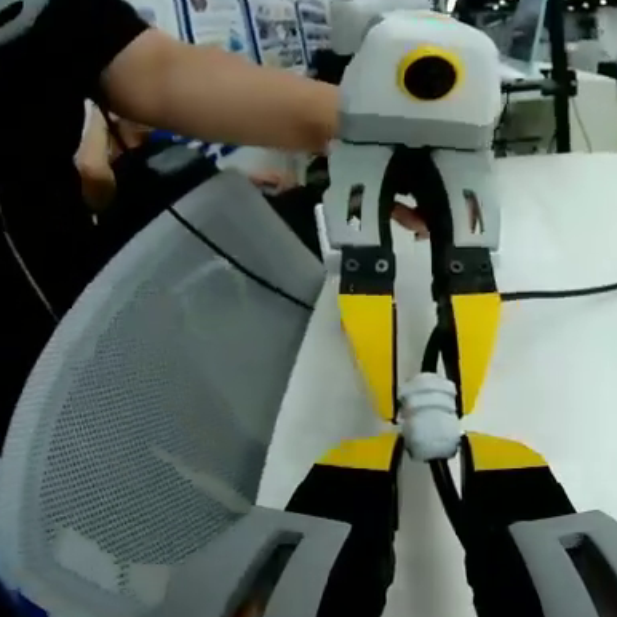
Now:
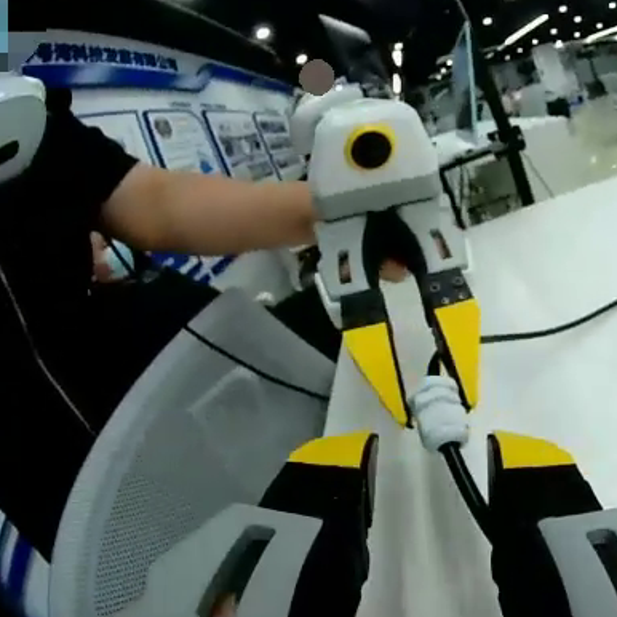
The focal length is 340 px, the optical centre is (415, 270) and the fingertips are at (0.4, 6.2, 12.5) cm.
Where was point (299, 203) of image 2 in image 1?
[321, 109]
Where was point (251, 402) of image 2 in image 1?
[229, 295]
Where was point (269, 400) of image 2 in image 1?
[248, 297]
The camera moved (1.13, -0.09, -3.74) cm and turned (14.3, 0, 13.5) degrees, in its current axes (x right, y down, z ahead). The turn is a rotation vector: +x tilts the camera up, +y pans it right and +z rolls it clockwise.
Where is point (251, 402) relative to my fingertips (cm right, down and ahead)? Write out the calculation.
Match in image 1: (229, 295)
Lens distortion: too large to triangulate
Estimated depth ~ 30.5 cm
Right of the camera ~ -17.1 cm
Down from the camera ~ 13.7 cm
From the fingertips = (right, down, depth) - fingertips = (-17.1, 13.7, 30.5) - (0.4, 6.2, 12.5) = (-17.5, 7.5, 18.0) cm
Would the fingertips close on that exact spot? no
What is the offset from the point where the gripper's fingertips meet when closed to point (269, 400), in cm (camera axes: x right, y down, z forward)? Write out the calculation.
Match in image 1: (248, 297)
Lens distortion: too large to triangulate
Estimated depth ~ 32.2 cm
Right of the camera ~ -15.7 cm
Down from the camera ~ 14.0 cm
From the fingertips = (right, down, depth) - fingertips = (-15.7, 14.0, 32.2) - (0.4, 6.2, 12.5) = (-16.1, 7.8, 19.7) cm
Would the fingertips close on that exact spot? no
